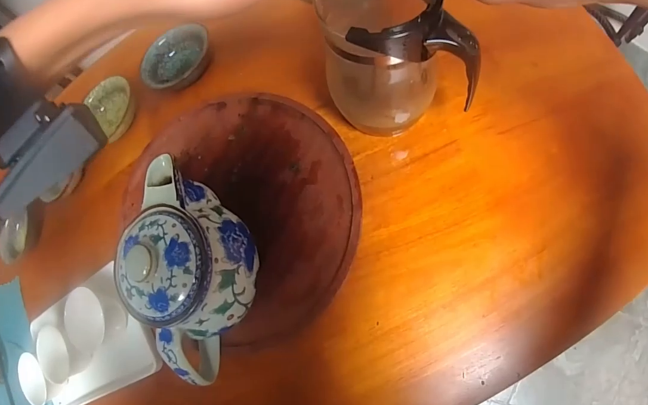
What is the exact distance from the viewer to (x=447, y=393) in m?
0.270

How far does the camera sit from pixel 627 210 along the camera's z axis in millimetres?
276

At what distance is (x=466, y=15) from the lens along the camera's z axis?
1.206ft

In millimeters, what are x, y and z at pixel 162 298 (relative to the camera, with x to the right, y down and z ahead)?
(-108, 60, 219)

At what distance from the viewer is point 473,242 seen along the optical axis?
30.0 centimetres

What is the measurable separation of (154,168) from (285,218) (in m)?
0.122

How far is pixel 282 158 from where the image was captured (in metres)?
0.337

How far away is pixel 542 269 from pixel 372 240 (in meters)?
0.158

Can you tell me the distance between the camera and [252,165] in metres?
0.340

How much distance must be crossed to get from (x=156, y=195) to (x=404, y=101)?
0.670ft

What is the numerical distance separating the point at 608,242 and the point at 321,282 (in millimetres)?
277

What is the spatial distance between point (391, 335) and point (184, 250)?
0.596ft

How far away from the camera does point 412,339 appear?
288 millimetres

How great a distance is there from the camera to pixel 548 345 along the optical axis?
0.864 feet

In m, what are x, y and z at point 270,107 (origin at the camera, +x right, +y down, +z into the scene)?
(-0.053, -0.093, 0.347)

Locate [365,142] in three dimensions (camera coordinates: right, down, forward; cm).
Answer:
(3.8, -5.6, 33.9)

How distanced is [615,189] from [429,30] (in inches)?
10.15

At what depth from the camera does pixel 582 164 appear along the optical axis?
296 millimetres
